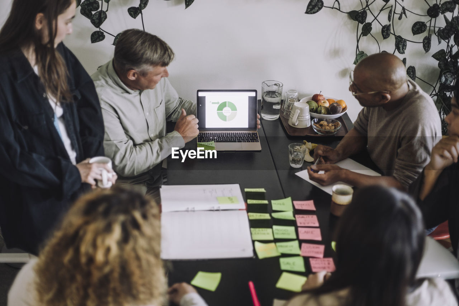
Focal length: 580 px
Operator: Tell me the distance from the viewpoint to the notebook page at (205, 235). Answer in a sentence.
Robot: The camera sees the notebook page at (205, 235) at a depth of 6.5ft.
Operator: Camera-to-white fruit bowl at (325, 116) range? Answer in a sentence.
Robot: Looking through the camera, the white fruit bowl at (325, 116) is about 9.0ft away.
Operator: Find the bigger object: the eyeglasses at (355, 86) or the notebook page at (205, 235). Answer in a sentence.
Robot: If the eyeglasses at (355, 86) and the notebook page at (205, 235) were placed side by side, the bigger would be the notebook page.
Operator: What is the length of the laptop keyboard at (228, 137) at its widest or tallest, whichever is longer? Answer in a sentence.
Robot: Measured along its longest side, the laptop keyboard at (228, 137) is about 0.9ft.
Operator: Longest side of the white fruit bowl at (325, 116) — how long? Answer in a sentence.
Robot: The estimated length of the white fruit bowl at (325, 116) is 0.7ft.
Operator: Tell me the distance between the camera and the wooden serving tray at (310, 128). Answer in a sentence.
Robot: The distance from the camera to the wooden serving tray at (310, 128) is 8.8ft.
